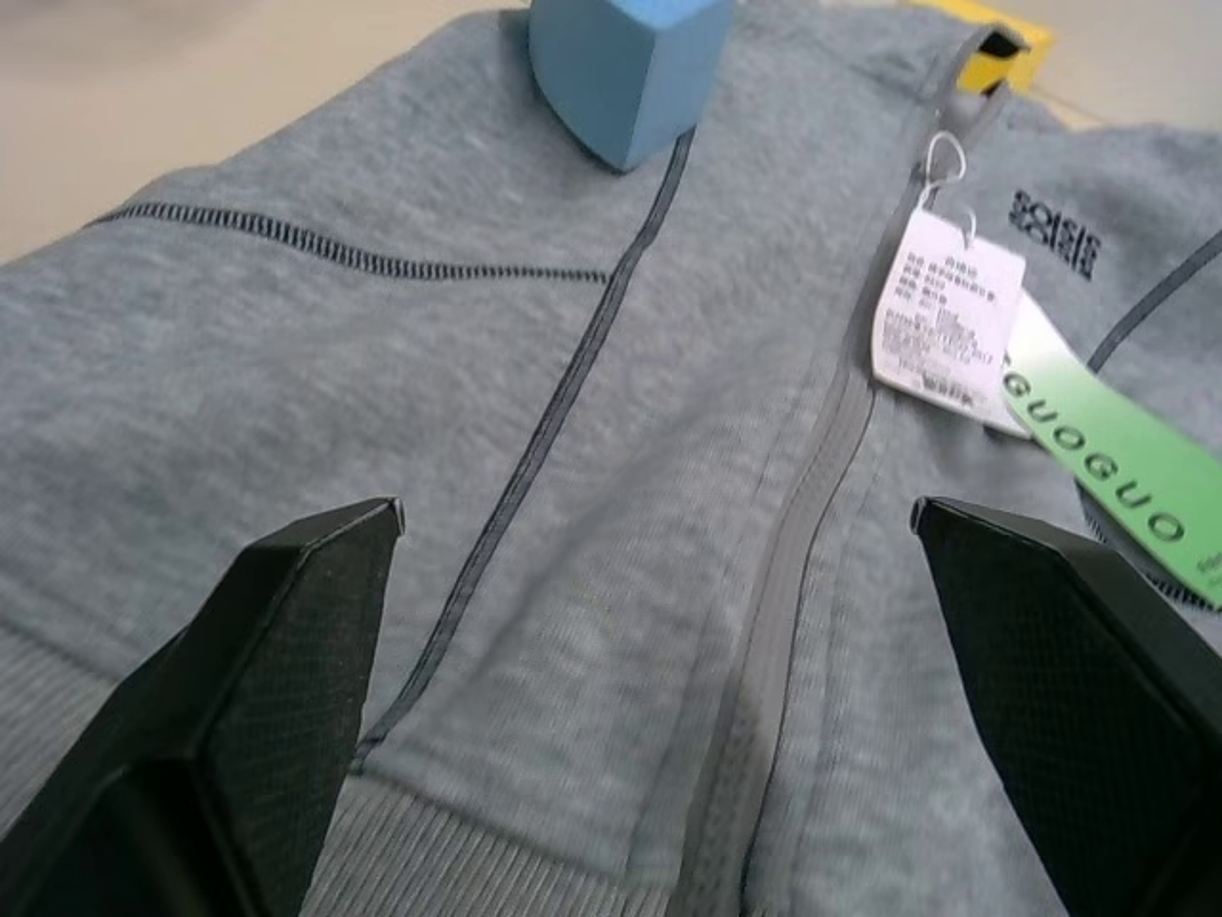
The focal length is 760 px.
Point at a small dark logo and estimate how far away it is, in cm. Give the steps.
Pixel: (1045, 224)
Endpoints: (1015, 200), (1094, 259)
Apparent size = sqrt((1094 - 1015)^2 + (259 - 200)^2) = 99 px
True size ≈ 3.6 cm
Depth = focal length * true size / apparent size = 760 * 3.6 / 99 = 27.6 cm
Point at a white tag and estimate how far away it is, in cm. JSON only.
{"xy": [948, 304], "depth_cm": 23.4}
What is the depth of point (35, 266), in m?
0.156
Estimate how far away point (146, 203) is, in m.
0.172
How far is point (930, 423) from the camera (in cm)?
19.8
